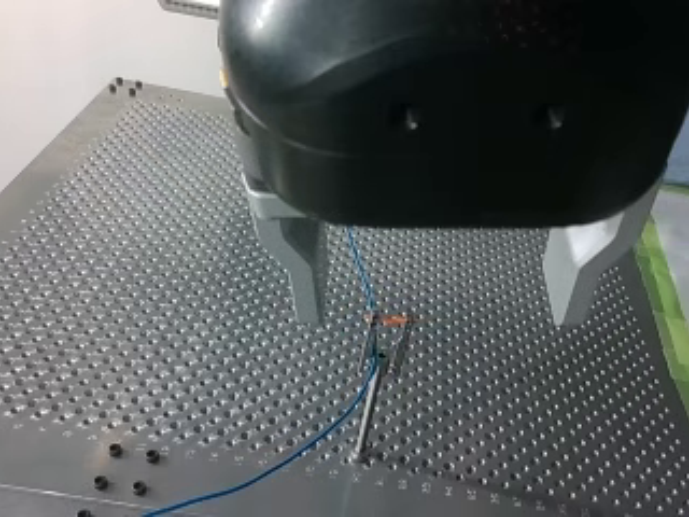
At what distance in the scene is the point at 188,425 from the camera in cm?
57.2

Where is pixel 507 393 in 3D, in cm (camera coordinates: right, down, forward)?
(16.3, 13.5, 64.5)

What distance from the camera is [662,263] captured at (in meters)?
0.870

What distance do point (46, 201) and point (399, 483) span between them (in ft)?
1.746

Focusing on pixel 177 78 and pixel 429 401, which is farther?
pixel 177 78

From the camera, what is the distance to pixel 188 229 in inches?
31.13

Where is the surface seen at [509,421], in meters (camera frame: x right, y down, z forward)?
(0.158, 0.156, 0.616)

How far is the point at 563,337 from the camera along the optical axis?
723mm

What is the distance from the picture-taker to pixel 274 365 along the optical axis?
63.8 centimetres

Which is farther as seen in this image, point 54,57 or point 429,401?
point 54,57

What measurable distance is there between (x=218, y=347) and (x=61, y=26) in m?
1.197

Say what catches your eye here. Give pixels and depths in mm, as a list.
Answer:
- leaning post (369, 401): 515 mm

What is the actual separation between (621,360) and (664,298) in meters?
0.158

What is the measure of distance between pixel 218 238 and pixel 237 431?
281 millimetres

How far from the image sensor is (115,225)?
78.0 centimetres

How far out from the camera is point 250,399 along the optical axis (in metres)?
0.601

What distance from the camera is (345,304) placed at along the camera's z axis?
0.721m
